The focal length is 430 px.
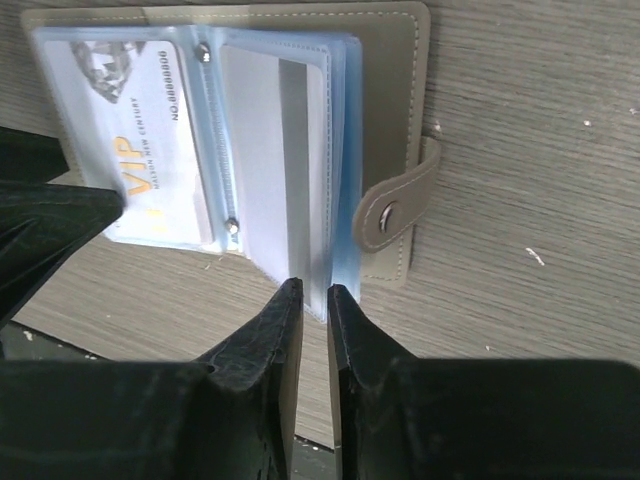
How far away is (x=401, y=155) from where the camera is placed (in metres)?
0.15

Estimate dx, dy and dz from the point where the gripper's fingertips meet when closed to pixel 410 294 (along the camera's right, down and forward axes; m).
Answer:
(0.042, 0.006, 0.040)

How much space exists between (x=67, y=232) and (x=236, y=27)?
10.7 centimetres

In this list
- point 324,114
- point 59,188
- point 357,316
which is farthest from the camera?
point 59,188

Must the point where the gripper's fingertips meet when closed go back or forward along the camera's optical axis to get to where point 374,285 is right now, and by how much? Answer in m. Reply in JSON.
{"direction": "forward", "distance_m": 0.044}

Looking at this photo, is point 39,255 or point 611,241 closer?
point 611,241

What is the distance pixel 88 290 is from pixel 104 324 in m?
0.03

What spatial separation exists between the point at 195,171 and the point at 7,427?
5.91 inches

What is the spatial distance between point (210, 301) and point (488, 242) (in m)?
0.15

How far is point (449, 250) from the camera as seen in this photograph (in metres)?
0.17

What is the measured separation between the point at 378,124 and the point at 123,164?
10.7 centimetres

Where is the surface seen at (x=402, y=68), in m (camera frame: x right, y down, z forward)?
(0.027, -0.056, 0.141)

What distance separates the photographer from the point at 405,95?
5.71 inches

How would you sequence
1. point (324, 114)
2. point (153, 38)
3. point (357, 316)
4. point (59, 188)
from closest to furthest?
point (357, 316) < point (324, 114) < point (153, 38) < point (59, 188)

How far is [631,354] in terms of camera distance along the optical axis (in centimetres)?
17.0

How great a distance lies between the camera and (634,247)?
0.485 ft

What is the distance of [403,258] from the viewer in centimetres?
17.8

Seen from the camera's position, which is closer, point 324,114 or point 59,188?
point 324,114

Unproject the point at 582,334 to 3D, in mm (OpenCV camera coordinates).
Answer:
(106, 38, 173)

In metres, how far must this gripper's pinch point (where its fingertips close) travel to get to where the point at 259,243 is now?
0.04

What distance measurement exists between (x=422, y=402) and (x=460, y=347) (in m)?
0.18

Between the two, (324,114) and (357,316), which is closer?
(357,316)

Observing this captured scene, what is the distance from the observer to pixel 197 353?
266 mm

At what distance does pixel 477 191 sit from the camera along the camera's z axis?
6.12 inches

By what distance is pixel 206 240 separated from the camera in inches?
7.56

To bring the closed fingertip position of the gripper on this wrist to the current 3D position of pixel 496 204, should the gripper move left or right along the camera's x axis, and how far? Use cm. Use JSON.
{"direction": "right", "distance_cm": 6.6}

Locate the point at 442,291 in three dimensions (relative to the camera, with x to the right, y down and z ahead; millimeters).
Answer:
(52, 22, 183)
